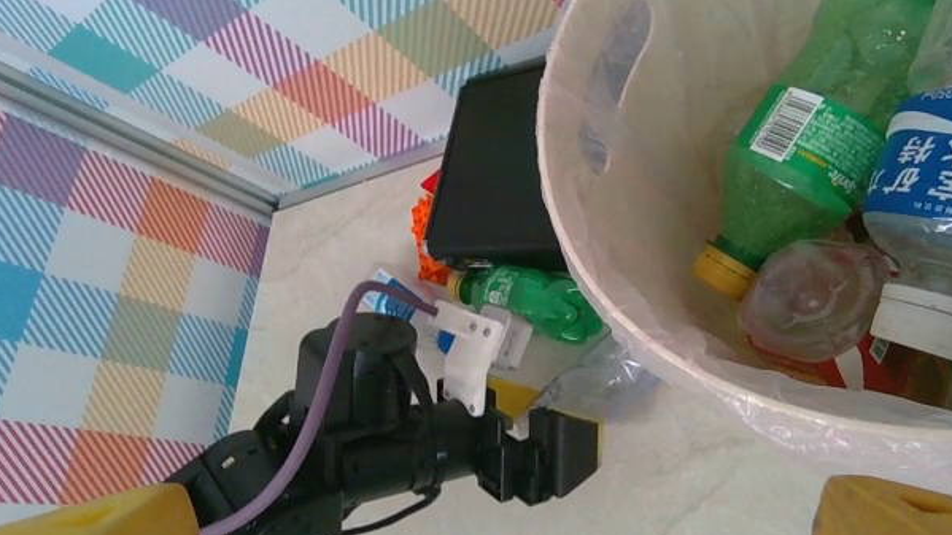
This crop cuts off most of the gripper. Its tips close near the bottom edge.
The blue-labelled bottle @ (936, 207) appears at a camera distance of 20.4 cm.
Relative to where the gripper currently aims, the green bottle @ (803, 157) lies 12.9 cm right and 0.3 cm up.
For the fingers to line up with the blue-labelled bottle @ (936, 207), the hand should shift 14.4 cm right.
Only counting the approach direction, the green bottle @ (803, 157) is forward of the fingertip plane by 19.2 cm.
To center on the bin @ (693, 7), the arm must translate right.
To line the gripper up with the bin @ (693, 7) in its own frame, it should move 9.9 cm right and 5.8 cm up.
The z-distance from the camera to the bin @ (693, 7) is 31.4 cm.
